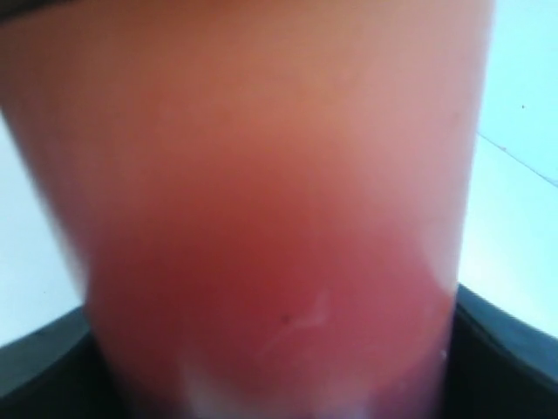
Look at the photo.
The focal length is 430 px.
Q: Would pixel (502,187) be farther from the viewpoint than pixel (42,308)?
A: yep
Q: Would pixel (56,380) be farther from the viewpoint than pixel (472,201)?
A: nope
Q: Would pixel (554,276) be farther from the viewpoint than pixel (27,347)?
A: yep
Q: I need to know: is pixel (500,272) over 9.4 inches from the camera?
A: yep
